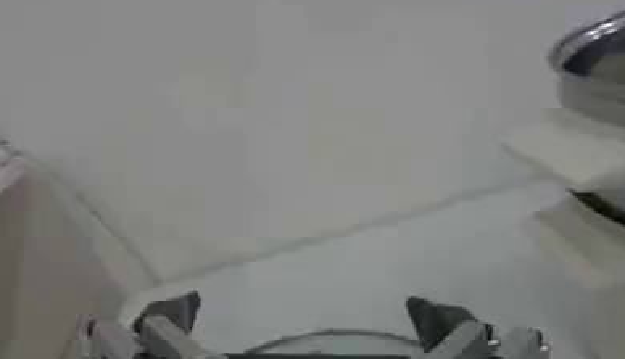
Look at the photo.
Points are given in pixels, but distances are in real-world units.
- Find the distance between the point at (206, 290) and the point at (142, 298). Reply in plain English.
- 4.0 inches
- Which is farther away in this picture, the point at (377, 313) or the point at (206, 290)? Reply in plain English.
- I think the point at (206, 290).
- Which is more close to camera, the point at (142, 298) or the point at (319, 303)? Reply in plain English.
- The point at (319, 303) is in front.
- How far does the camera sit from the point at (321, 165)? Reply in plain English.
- 25.4 inches.
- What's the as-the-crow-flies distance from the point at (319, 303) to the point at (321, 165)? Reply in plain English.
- About 6.8 inches apart.
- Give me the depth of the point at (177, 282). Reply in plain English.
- It's about 26.7 inches away.
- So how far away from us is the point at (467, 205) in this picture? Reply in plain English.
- Close to 25.7 inches.
